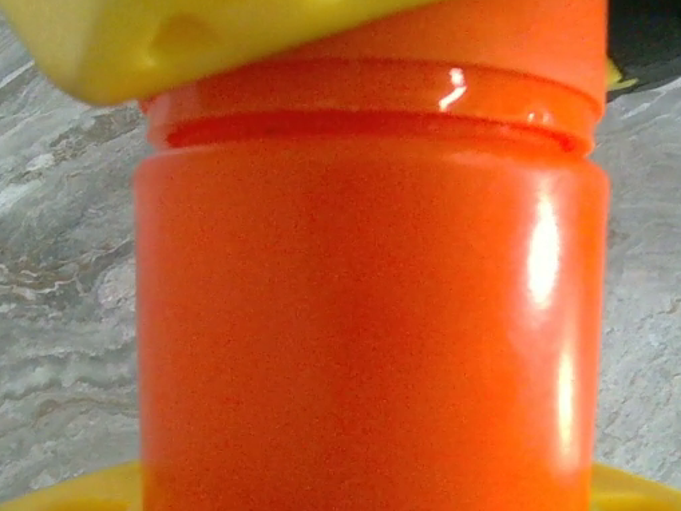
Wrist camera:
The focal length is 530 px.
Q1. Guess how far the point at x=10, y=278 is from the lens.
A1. 29.0 cm

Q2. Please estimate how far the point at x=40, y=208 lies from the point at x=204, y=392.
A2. 31.4 cm

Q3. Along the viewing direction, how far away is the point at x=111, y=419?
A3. 24.4 cm

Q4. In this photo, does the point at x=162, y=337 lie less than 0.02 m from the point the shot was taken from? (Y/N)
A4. N

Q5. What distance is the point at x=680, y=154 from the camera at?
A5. 30.8 cm

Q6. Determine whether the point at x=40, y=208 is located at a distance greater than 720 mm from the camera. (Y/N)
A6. N

